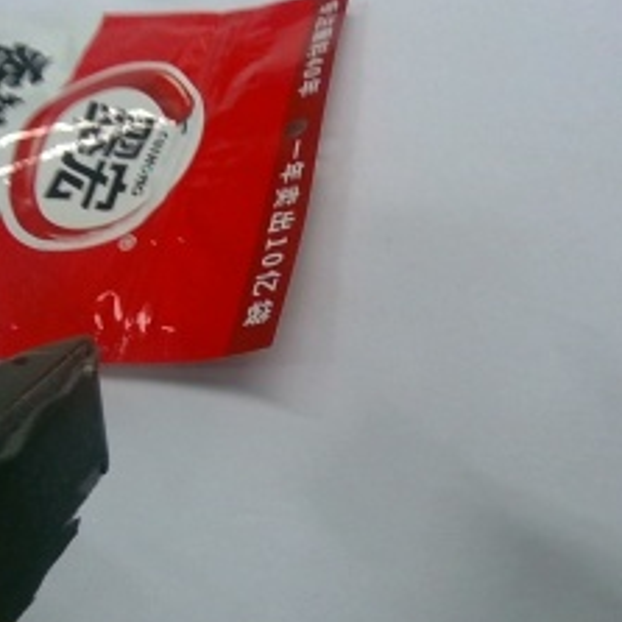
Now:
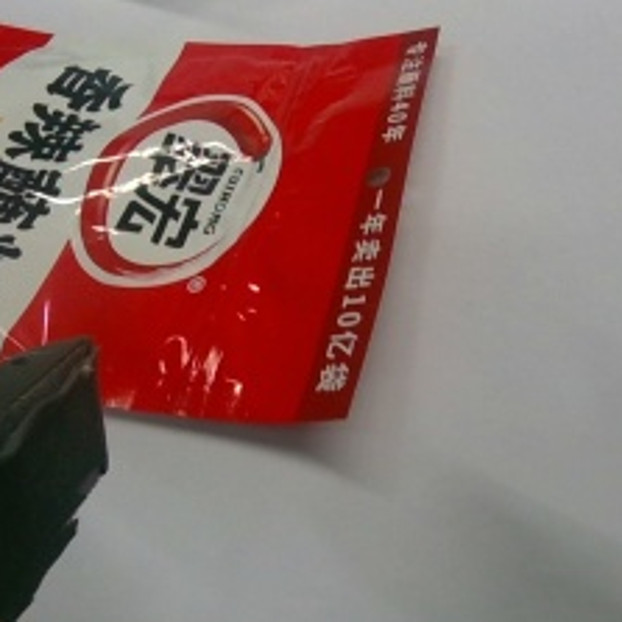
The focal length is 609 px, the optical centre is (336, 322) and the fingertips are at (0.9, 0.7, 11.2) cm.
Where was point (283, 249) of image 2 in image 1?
[208, 203]
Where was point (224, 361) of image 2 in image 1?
[156, 309]
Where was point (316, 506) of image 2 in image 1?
[249, 431]
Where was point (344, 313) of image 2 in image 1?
[267, 255]
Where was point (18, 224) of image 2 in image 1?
out of view
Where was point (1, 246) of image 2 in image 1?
out of view
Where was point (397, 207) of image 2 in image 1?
[314, 155]
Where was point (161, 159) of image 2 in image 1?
[86, 128]
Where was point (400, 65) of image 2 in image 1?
[313, 24]
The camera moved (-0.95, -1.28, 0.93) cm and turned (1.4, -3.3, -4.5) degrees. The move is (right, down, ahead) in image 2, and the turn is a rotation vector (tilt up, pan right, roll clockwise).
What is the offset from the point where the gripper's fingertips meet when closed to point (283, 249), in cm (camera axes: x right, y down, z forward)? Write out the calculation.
In image 1: (208, 203)
Lens distortion: small
Without the rotation = (208, 203) rotated by (-1.4, 3.3, 4.5) degrees = (254, 211)
Disparity in y = 211 − 249 = -38 px
Pixels from centre = 211 − 322 = -111 px
Depth = (focal length × move down − pixels from centre × move ahead) / disparity = (609 × (-1.28) − (-111) × 0.93) / (-38) = (-779.52 − (-103.23)) / (-38) = -676.29 / (-38) = 17.8 cm
Right of the camera = (x − centre x) × depth / focal length = (283 − 336) × 17.8 / 609 = -1.5 cm
Down from the camera = (y − centre y) × depth / focal length = (249 − 322) × 17.8 / 609 = -2.1 cm
From the fingertips = (right, down, depth) − fingertips = (-1.5, -2.1, 17.8) − (0.9, 0.7, 11.2) = (-2.4, -2.8, 6.6) cm
Between the fingers? no
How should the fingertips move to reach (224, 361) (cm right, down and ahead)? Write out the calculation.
In image 1: (156, 309)
Lens distortion: small
Without the rotation = (156, 309) rotated by (-1.4, 3.3, 4.5) degrees = (195, 311)
Disparity in y = 311 − 361 = -50 px
Pixels from centre = 311 − 322 = -11 px
Depth = (focal length × move down − pixels from centre × move ahead) / disparity = (609 × (-1.28) − (-11) × 0.93) / (-50) = (-779.52 − (-10.23)) / (-50) = -769.29 / (-50) = 15.4 cm
Right of the camera = (x − centre x) × depth / focal length = (224 − 336) × 15.4 / 609 = -2.8 cm
Down from the camera = (y − centre y) × depth / focal length = (361 − 322) × 15.4 / 609 = 1.0 cm
From the fingertips = (right, down, depth) − fingertips = (-2.8, 1.0, 15.4) − (0.9, 0.7, 11.2) = (-3.7, 0.3, 4.2) cm
Between the fingers? no
